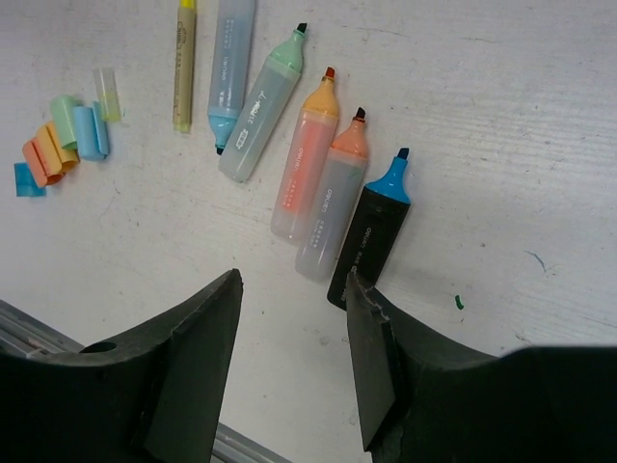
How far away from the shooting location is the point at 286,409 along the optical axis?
0.876ft

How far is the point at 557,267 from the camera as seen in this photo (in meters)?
0.187

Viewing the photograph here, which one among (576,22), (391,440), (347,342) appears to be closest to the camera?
(391,440)

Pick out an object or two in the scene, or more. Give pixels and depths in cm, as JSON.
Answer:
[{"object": "thin yellow pen", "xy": [183, 68], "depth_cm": 25.6}]

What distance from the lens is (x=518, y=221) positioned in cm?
19.2

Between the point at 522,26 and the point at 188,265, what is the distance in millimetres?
255

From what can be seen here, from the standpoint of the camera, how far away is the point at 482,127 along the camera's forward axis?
19.3 cm

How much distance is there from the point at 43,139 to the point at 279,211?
229mm

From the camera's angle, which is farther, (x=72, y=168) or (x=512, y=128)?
(x=72, y=168)

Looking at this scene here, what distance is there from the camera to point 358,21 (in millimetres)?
212

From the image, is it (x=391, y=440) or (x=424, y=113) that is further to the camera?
(x=424, y=113)

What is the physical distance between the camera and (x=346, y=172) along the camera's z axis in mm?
213

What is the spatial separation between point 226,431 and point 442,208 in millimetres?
235

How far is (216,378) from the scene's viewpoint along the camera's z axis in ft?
0.363

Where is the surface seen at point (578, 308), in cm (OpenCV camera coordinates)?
(13.4, 3.5, 18.5)

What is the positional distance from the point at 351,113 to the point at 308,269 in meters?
0.097

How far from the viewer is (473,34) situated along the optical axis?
190 mm

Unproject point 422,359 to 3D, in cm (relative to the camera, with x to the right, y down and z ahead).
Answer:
(2.0, 2.1, 6.6)
